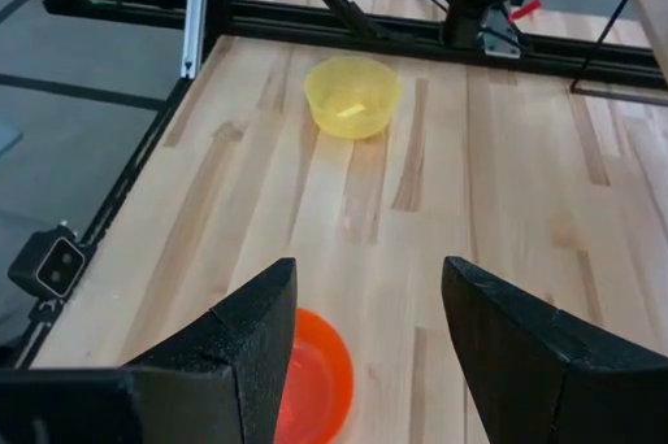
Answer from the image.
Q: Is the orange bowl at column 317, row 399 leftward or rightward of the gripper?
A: Left.
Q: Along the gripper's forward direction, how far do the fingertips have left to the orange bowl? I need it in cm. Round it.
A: 17 centimeters.
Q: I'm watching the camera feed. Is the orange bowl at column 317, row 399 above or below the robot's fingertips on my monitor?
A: Below.
